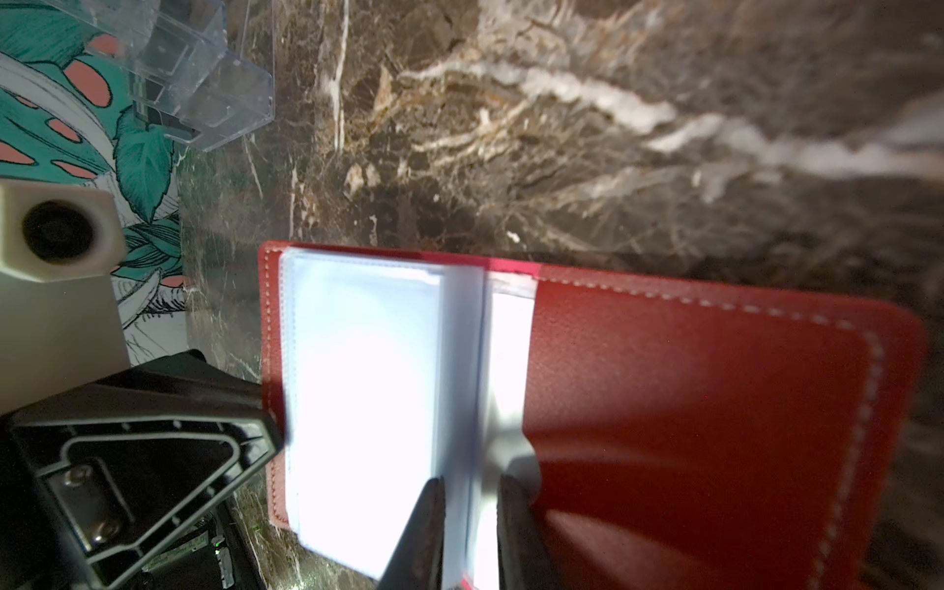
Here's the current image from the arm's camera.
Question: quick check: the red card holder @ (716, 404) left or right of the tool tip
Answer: My answer: right.

